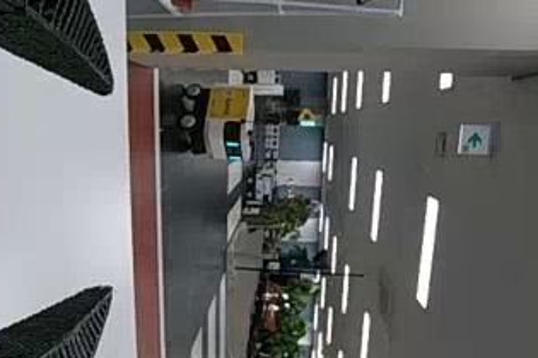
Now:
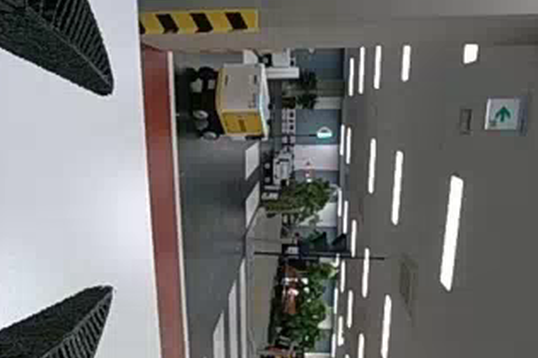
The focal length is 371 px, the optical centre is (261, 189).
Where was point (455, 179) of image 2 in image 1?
[431, 200]
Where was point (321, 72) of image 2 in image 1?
[306, 90]
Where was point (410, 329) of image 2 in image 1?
[388, 347]
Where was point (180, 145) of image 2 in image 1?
[163, 160]
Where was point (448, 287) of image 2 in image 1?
[424, 305]
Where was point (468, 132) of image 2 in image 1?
[443, 155]
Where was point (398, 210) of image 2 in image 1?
[377, 228]
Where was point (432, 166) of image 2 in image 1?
[411, 186]
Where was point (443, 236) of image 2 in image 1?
[419, 254]
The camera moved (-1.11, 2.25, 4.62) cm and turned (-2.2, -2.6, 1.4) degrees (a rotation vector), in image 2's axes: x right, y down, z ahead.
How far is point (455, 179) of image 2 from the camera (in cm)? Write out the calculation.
Match in image 1: (431, 200)
Lens distortion: small
Corrected for the turn = (431, 200) rotated by (2.2, 2.6, -1.4) degrees = (452, 181)
Disparity in x = 452 - 455 = -3 px, too small to triangulate
Estimated depth ≈ 390.1 cm
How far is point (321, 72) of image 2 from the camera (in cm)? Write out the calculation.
Match in image 1: (306, 90)
Lens distortion: small
Corrected for the turn = (306, 90) rotated by (2.2, 2.6, -1.4) degrees = (321, 73)
Disparity in y = 73 - 72 = 1 px, too small to triangulate
Estimated depth ≈ 974.8 cm
